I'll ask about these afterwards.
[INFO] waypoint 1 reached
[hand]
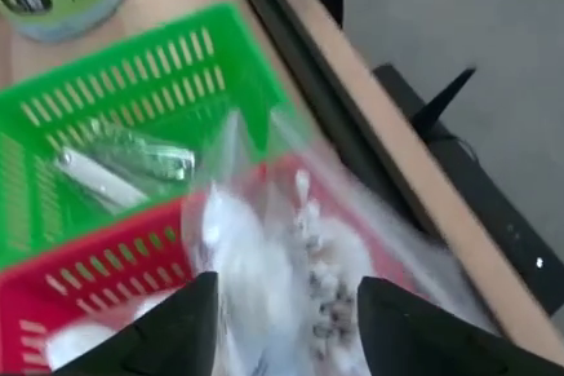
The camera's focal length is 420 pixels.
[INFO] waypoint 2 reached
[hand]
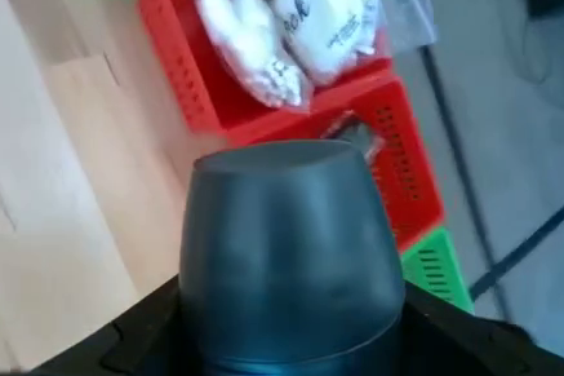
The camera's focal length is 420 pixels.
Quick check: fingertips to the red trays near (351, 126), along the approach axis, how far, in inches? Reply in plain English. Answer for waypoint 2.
Projected onto the approach axis, the distance from the fingertips to the red trays near (351, 126) comes to 8.7 inches.
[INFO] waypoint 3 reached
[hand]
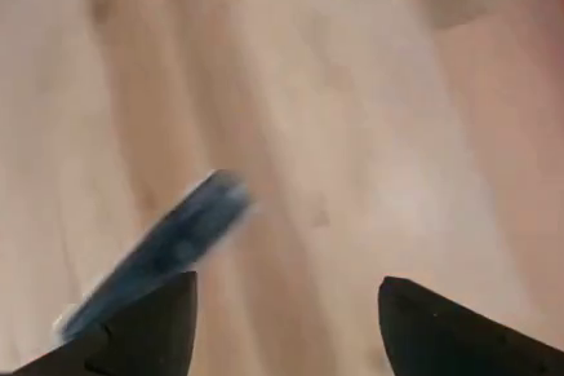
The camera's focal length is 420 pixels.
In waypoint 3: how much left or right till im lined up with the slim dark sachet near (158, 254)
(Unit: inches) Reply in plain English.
The side-to-side move that centers the gripper on the slim dark sachet near (158, 254) is 2.4 inches to the left.
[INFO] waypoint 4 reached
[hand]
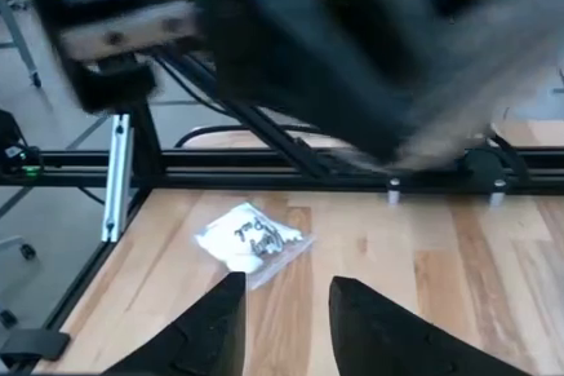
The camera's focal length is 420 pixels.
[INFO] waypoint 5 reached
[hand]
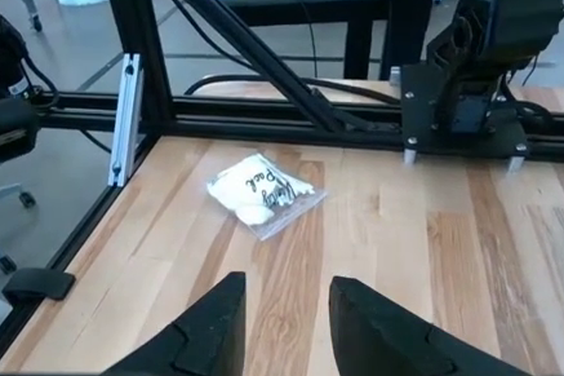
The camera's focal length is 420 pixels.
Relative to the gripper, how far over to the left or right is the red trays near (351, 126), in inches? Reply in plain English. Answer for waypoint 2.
The left/right displacement of the red trays near (351, 126) relative to the tool tip is 2.6 inches to the right.
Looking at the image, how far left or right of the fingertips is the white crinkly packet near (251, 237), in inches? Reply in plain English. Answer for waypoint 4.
Lining my fingers up with the white crinkly packet near (251, 237) takes a sideways move of 0.4 inches to the left.
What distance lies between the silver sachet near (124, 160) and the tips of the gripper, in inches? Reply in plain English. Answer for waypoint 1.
The silver sachet near (124, 160) lies roughly 6.8 inches from the fingertips.
